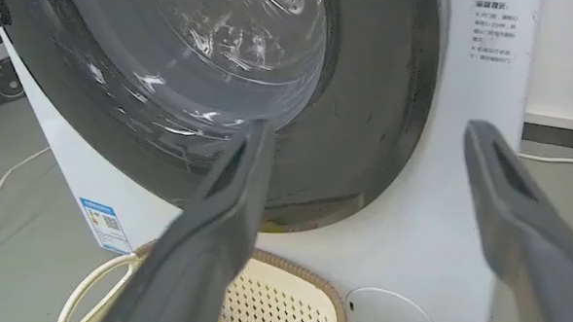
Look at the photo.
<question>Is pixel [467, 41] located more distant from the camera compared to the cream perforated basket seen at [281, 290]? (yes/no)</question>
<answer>no</answer>
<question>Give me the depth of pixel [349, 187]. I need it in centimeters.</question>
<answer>41.4 centimeters.</answer>
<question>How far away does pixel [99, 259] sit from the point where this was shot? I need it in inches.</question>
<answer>The camera is 34.2 inches from pixel [99, 259].</answer>
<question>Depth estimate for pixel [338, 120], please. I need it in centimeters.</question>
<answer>The camera is 39.2 centimeters from pixel [338, 120].</answer>
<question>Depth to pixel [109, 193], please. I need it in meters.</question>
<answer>Looks like 0.713 meters.</answer>
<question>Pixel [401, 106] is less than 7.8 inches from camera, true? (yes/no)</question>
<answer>no</answer>
